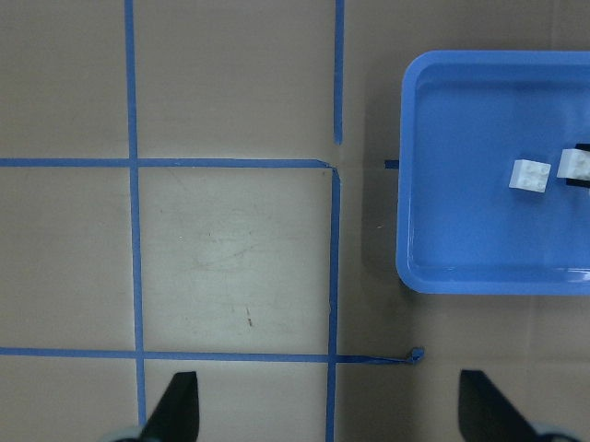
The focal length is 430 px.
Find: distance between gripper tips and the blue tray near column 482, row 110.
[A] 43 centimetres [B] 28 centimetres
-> A
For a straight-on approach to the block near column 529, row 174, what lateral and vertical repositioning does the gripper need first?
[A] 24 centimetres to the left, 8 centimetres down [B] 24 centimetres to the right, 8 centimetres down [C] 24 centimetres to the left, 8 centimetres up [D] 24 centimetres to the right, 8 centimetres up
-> D
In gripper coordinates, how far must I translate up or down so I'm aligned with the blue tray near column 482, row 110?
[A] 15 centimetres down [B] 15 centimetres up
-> B
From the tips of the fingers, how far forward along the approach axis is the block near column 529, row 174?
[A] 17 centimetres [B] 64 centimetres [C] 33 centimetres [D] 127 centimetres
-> C
